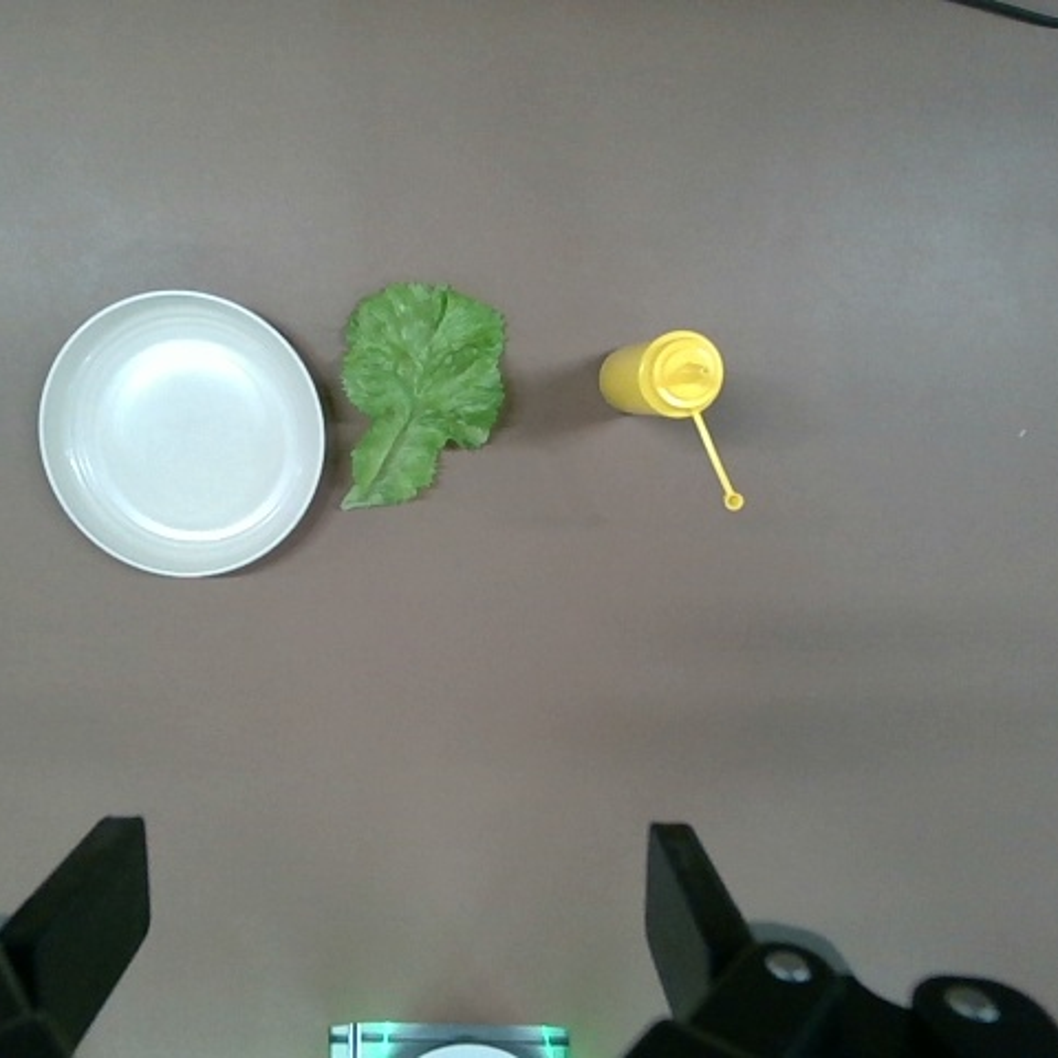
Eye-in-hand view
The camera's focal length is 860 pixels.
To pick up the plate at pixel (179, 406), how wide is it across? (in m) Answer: 0.201 m
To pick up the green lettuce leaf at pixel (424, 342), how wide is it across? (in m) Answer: 0.107 m
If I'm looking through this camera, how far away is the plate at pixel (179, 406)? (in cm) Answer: 60.9 cm
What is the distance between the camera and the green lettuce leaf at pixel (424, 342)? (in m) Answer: 0.587 m
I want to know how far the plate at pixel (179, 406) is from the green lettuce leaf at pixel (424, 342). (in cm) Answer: 18.2 cm
